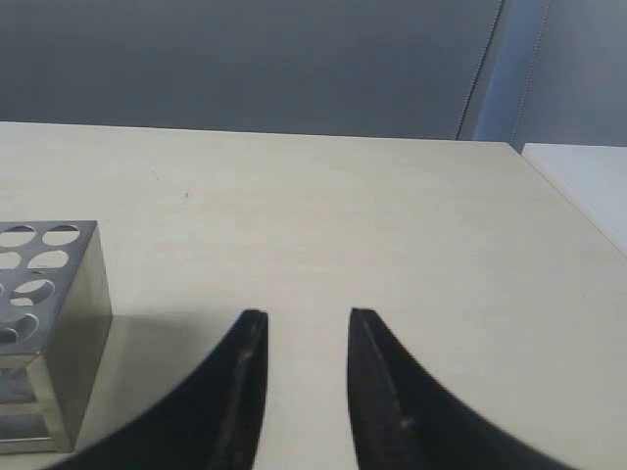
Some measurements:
point x=472, y=386 camera depth (inches) = 13.3
farthest of point x=598, y=348 and point x=548, y=254 = point x=548, y=254
range to point x=307, y=84 (inches) = 35.5
relative depth point x=74, y=174 wrt point x=89, y=321 (inches) = 9.1
Euclidean distance point x=472, y=386 to point x=542, y=435 (inches) = 1.9
depth reading for point x=542, y=435 (inches) = 12.2
direct distance point x=307, y=84–point x=548, y=254 (inches) = 22.1
Distance (point x=74, y=174, point x=89, y=321) (inches) = 11.1
